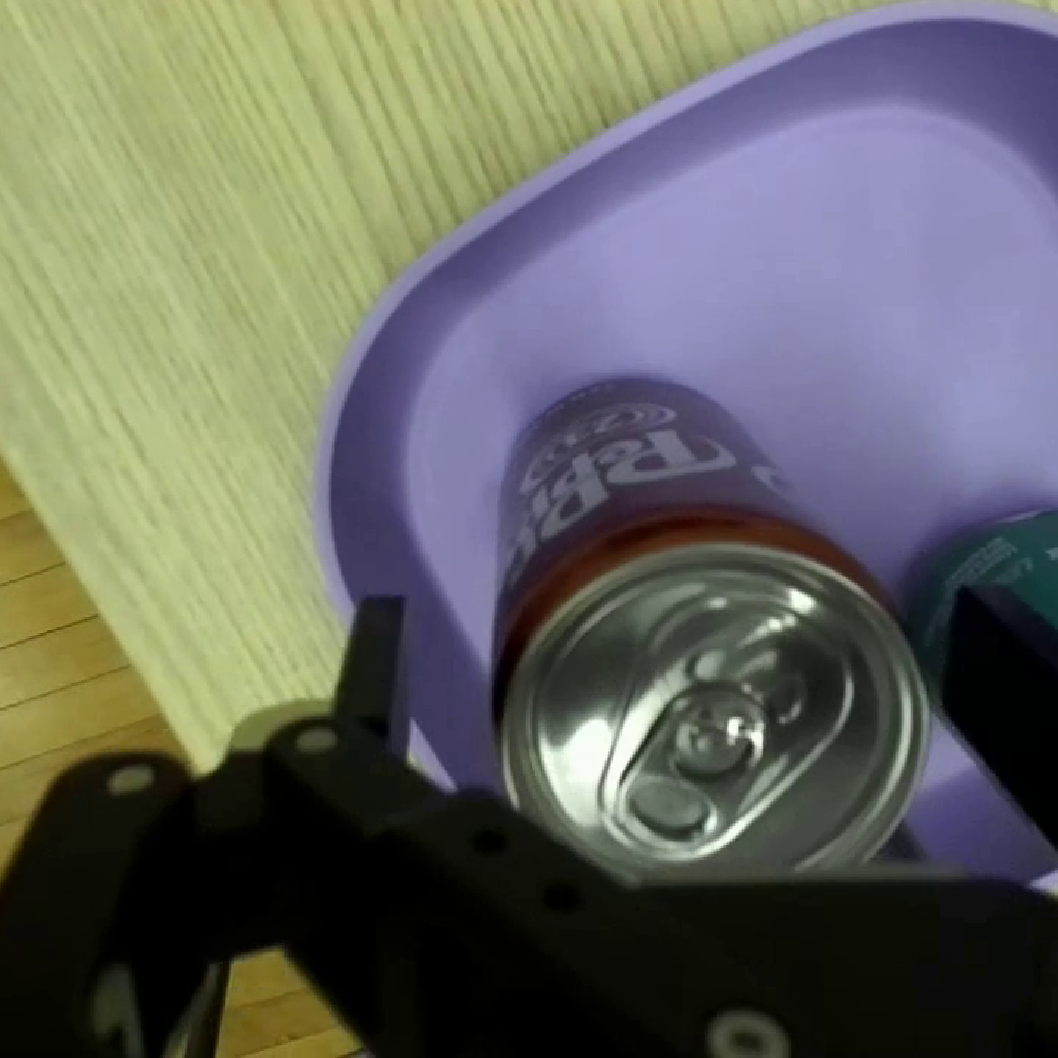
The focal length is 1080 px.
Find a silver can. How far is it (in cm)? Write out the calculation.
Location: (714, 700)
Endpoints: (503, 711), (929, 711)
Apparent size = 929 - 503 = 426 px
Actual size ≈ 5.6 cm
Depth = focal length · actual size / apparent size = 1080 · 5.6 / 426 = 14.2 cm
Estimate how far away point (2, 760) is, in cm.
113.1
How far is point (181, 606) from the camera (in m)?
0.26
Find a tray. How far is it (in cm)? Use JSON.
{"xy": [904, 237], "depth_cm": 22.3}
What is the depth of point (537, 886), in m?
0.09
